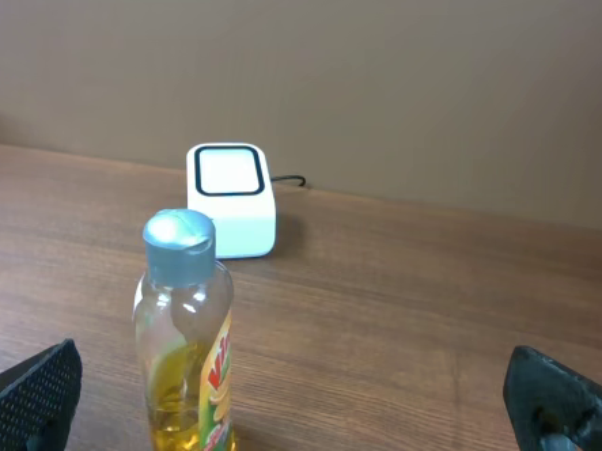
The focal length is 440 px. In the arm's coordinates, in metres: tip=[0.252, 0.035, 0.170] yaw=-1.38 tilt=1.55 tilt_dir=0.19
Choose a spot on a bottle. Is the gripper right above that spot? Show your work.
Bottle: at (186, 290)
Where the gripper would land: below the image
Gap right in the image ≈ -0.044 m
Gap up in the image ≈ 0.088 m
Image right, in the arm's axes = (cos(yaw), sin(yaw)) = (cos(-1.38), sin(-1.38)) = (0.190, -0.982)
Image up, in the arm's axes = (-sin(yaw), cos(yaw)) = (0.982, 0.190)
Move = gap right × image right + gap up × image up = -0.044 × (0.190, -0.982) + 0.088 × (0.982, 0.190) = (0.078, 0.060) m
Goal = tip + move = (0.252, 0.035) + (0.078, 0.060) = (0.330, 0.095) m
Length of the move = √(0.078² + 0.060²) = 0.098 m
Lined up (within 0.02 m)? 0.098 ≥ 0.02, so no
